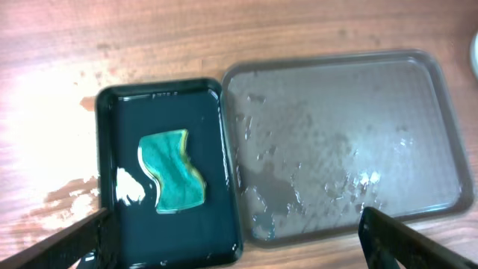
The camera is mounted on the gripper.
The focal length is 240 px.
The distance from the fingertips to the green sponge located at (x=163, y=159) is 10.7 in.
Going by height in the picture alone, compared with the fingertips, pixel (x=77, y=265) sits lower.
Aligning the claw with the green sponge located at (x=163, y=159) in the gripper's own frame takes 4.3 in left and 4.4 in down.
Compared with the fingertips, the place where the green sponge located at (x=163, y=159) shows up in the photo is higher.
